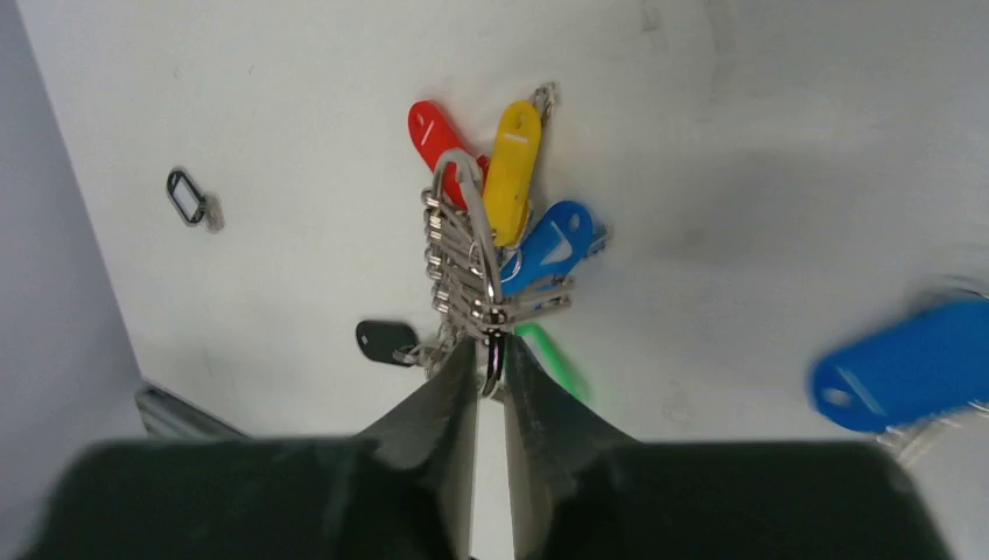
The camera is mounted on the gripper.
Prompt: How far are the fingers' ends from the blue-capped key at (904, 376)?
Response: Close to 103 mm.

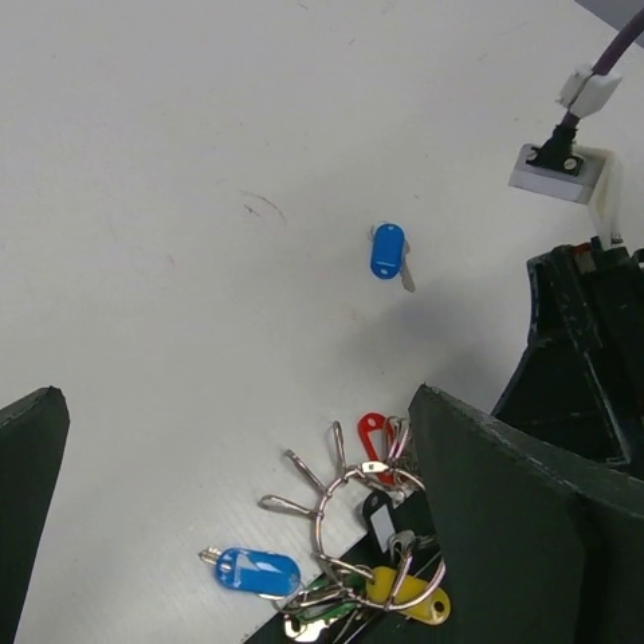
Prompt: How far are the fingers' ends from the blue-capped key at (263, 573)?
Response: Close to 212 mm.

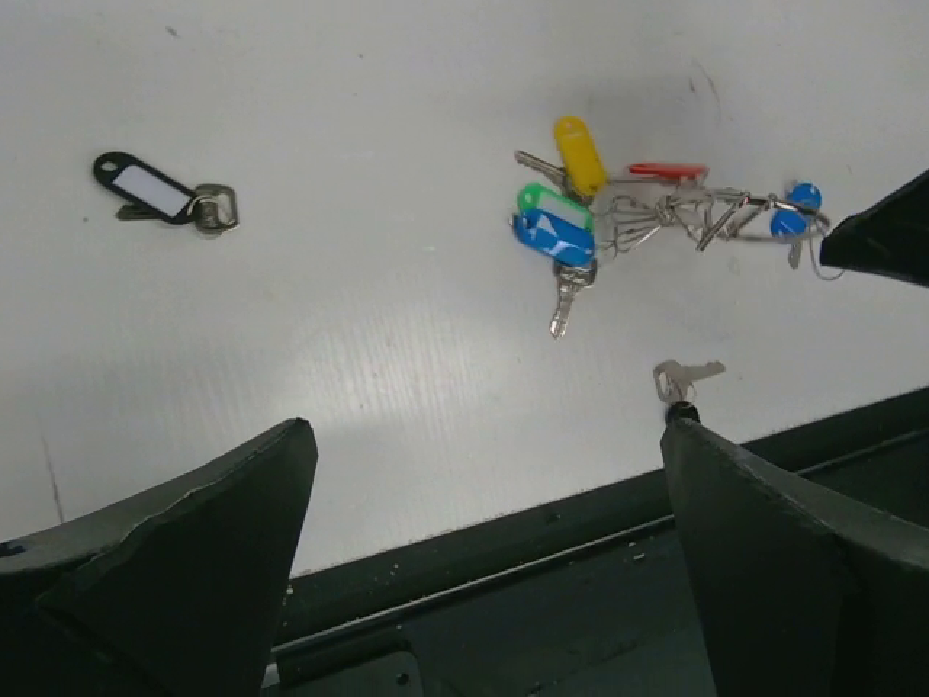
Prompt: How far are the fingers' ends from the blue-capped key at (547, 233)?
Response: Close to 221 mm.

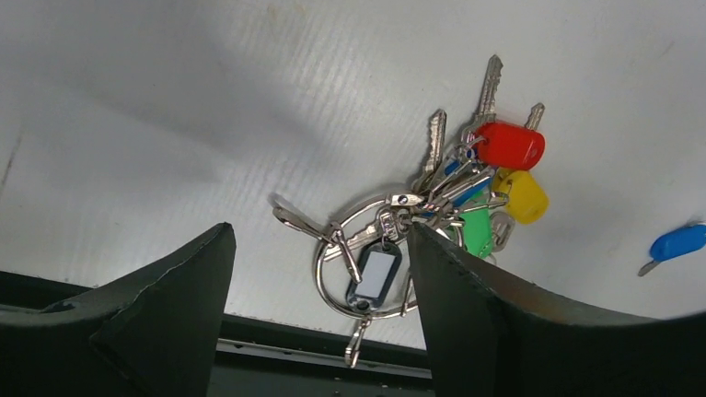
Prompt: How far are the fingers' ends from the blue-capped key at (684, 240)?
Response: Close to 309 mm.

